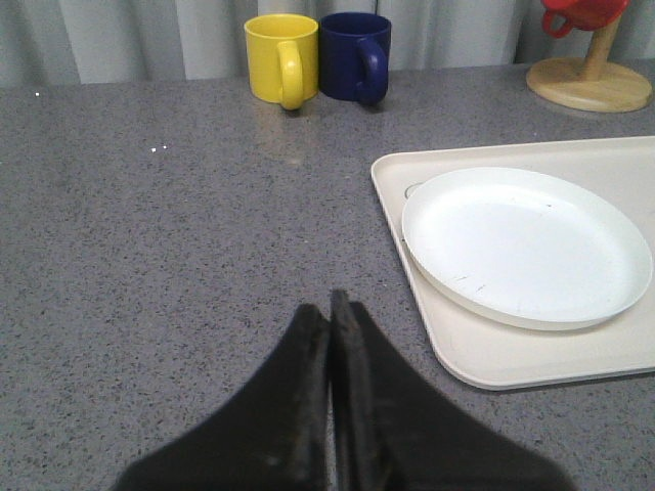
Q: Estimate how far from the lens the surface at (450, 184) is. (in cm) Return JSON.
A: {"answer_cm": 45.7}
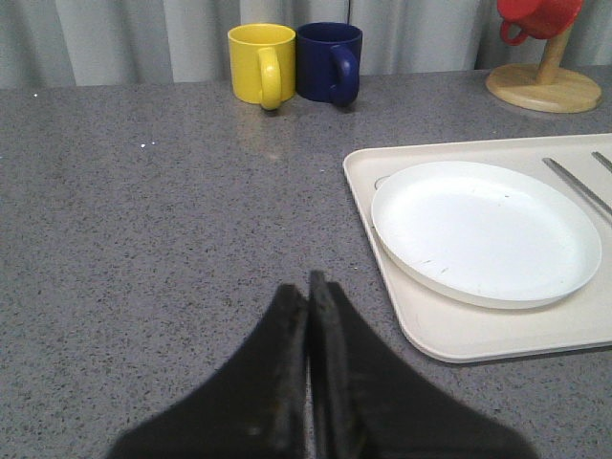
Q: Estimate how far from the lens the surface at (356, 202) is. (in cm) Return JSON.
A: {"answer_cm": 43.4}
